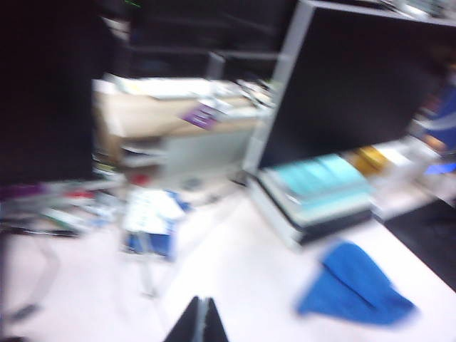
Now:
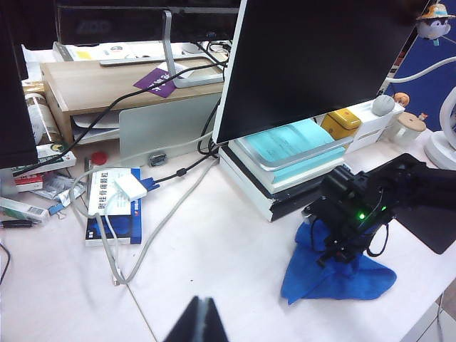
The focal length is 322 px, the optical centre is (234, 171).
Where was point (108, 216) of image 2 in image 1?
[145, 234]
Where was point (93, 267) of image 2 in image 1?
[127, 279]
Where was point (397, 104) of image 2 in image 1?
[430, 148]
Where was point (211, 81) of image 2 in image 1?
[250, 118]
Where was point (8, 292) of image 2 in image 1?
[51, 293]
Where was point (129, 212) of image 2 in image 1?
[163, 231]
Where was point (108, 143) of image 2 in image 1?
[150, 167]
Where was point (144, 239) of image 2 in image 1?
[174, 258]
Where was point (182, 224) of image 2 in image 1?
[211, 247]
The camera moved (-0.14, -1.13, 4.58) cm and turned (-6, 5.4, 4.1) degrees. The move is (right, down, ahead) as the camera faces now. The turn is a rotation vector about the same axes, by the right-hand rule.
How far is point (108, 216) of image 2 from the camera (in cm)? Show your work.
Same point in image 1: (145, 234)
Lens distortion: small
With the camera's turn undone = (145, 234) rotated by (6, -5.4, -4.1) degrees = (117, 208)
Disparity in x = 117 − 108 = 9 px, too small to triangulate
Estimated depth ≈ 62.2 cm
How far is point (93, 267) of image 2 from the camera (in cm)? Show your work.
Same point in image 1: (127, 279)
Lens distortion: small
With the camera's turn undone = (127, 279) rotated by (6, -5.4, -4.1) degrees = (103, 254)
Disparity in y = 254 − 267 = -13 px
Pixels from centre = 254 − 171 = 83 px
Depth = (focal length × move down − pixels from centre × move ahead) ÷ disparity = (322 × (-1.13) − 83 × 4.58) ÷ (-13) = (-363.86 − 380.14) ÷ (-13) = -744 ÷ (-13) = 57.2 cm
